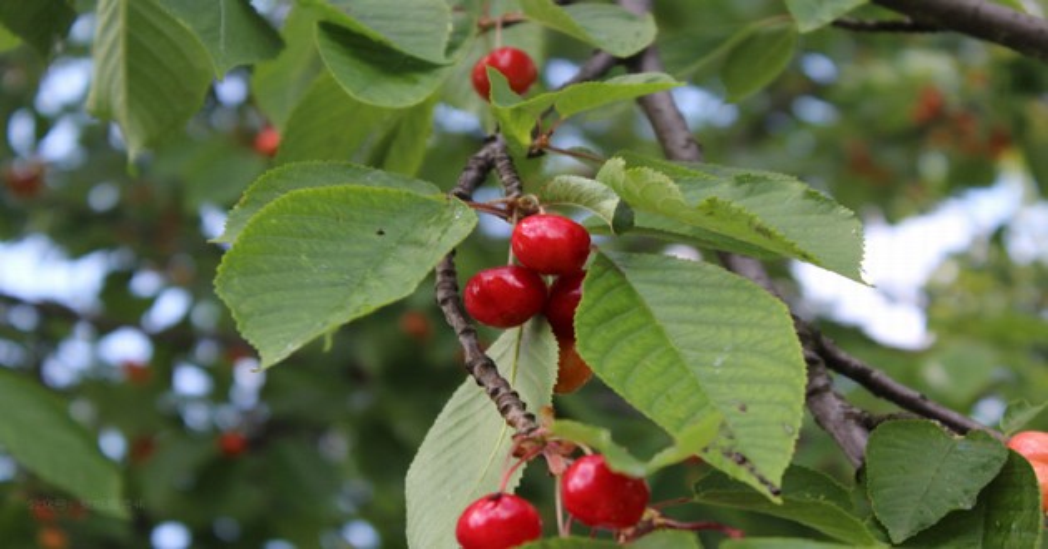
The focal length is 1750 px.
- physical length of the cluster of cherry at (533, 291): 0.047 m
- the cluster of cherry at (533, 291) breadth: 0.031 m
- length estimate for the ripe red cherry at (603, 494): 0.020 m
